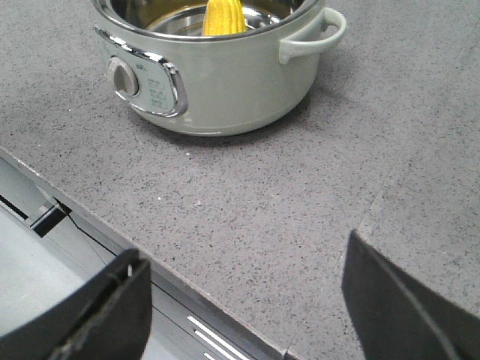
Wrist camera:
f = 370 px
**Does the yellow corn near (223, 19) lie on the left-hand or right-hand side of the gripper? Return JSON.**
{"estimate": "left"}

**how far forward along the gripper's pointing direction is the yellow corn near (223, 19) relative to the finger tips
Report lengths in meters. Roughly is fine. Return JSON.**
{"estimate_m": 0.34}

